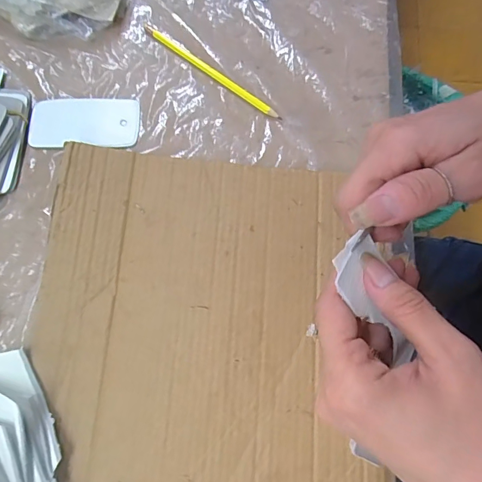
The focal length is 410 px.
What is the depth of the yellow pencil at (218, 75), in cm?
40.5
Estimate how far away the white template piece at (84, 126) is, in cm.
39.2
